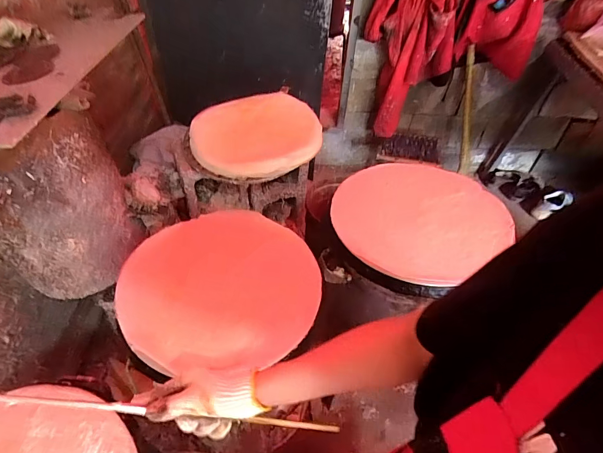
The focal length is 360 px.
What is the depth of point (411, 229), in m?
0.80
